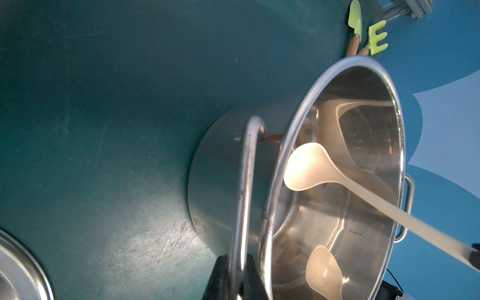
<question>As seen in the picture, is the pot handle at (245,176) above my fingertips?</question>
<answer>Yes.</answer>
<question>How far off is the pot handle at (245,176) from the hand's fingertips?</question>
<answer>I estimate 42 millimetres.</answer>
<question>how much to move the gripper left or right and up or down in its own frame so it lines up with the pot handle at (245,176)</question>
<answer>Go 3 millimetres to the right and 41 millimetres up.</answer>
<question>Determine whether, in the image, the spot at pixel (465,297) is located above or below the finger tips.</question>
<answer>The spot at pixel (465,297) appears below the finger tips in the image.</answer>
